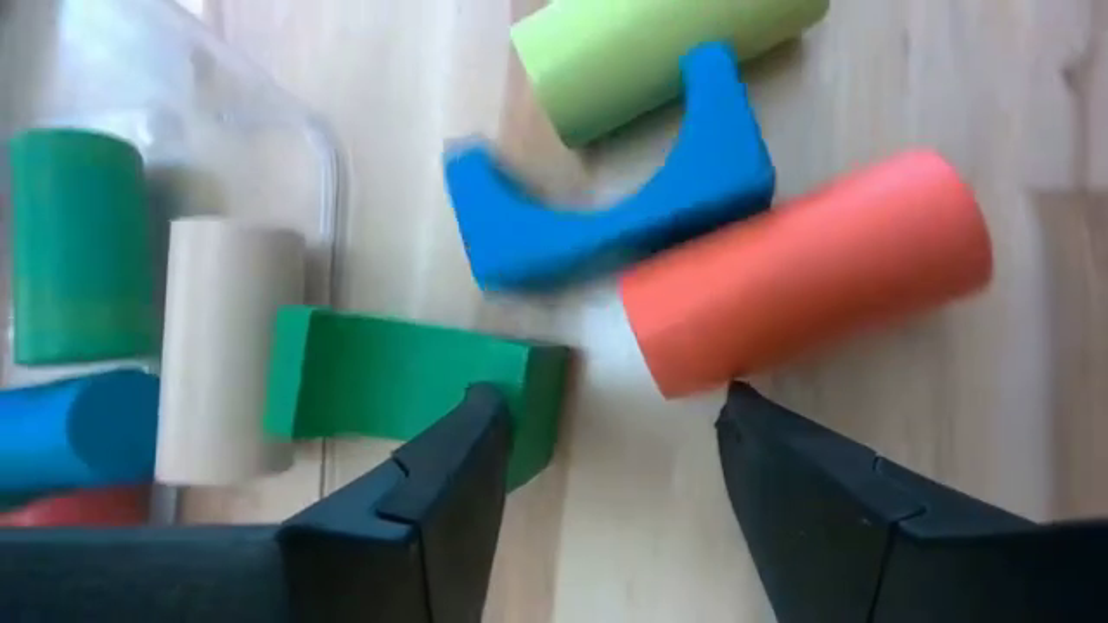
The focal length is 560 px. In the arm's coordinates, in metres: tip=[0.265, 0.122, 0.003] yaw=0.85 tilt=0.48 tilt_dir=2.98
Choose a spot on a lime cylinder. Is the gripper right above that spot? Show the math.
Lime cylinder: at (650, 57)
Spot straight below the gripper: (611, 414)
Gap right in the picture ≈ 0.010 m
Gap up in the picture ≈ 0.060 m
Picture right, in the arm's axes = (cos(yaw), sin(yaw)) = (cos(0.85), sin(0.85)) = (0.660, 0.751)
Picture up, in the arm's axes = (-sin(yaw), cos(yaw)) = (-0.751, 0.660)
Move = gap right · picture right + gap up · picture up = 0.010 · (0.660, 0.751) + 0.060 · (-0.751, 0.660) = (-0.038, 0.047) m
New position = tip + move = (0.265, 0.122) + (-0.038, 0.047) = (0.227, 0.169) m
Length of the move = √((-0.038)² + 0.047²) = 0.060 m
Lined up (within 0.02 m)? 0.060 ≥ 0.02, so no
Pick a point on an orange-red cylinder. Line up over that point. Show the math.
Orange-red cylinder: at (809, 272)
Spot straight below the gripper: (611, 414)
Gap right in the picture ≈ 0.033 m
Gap up in the picture ≈ 0.023 m
Picture right, in the arm's axes = (cos(yaw), sin(yaw)) = (cos(0.85), sin(0.85)) = (0.660, 0.751)
Picture up, in the arm's axes = (-sin(yaw), cos(yaw)) = (-0.751, 0.660)
Move = gap right · picture right + gap up · picture up = 0.033 · (0.660, 0.751) + 0.023 · (-0.751, 0.660) = (0.005, 0.040) m
New position = tip + move = (0.265, 0.122) + (0.005, 0.040) = (0.270, 0.162) m
Length of the move = √(0.005² + 0.040²) = 0.040 m
Lined up already (within 0.02 m)? 0.040 ≥ 0.02, so no
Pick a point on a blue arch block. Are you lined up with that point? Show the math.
Blue arch block: at (650, 218)
Spot straight below the gripper: (611, 414)
Gap right in the picture ≈ 0.010 m
Gap up in the picture ≈ 0.033 m
Picture right, in the arm's axes = (cos(yaw), sin(yaw)) = (cos(0.85), sin(0.85)) = (0.660, 0.751)
Picture up, in the arm's axes = (-sin(yaw), cos(yaw)) = (-0.751, 0.660)
Move = gap right · picture right + gap up · picture up = 0.010 · (0.660, 0.751) + 0.033 · (-0.751, 0.660) = (-0.018, 0.029) m
New position = tip + move = (0.265, 0.122) + (-0.018, 0.029) = (0.247, 0.151) m
Length of the move = √((-0.018)² + 0.029²) = 0.034 m
Lined up (within 0.02 m)? 0.034 ≥ 0.02, so no
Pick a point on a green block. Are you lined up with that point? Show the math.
Green block: at (407, 381)
Spot straight below the gripper: (611, 414)
Gap right in the picture ≈ -0.035 m
Gap up in the picture ≈ 0.007 m
Picture right, in the arm's axes = (cos(yaw), sin(yaw)) = (cos(0.85), sin(0.85)) = (0.660, 0.751)
Picture up, in the arm's axes = (-sin(yaw), cos(yaw)) = (-0.751, 0.660)
Move = gap right · picture right + gap up · picture up = -0.035 · (0.660, 0.751) + 0.007 · (-0.751, 0.660) = (-0.028, -0.022) m
New position = tip + move = (0.265, 0.122) + (-0.028, -0.022) = (0.237, 0.100) m
Length of the move = √((-0.028)² + (-0.022)²) = 0.036 m
Lined up (within 0.02 m)? 0.036 ≥ 0.02, so no
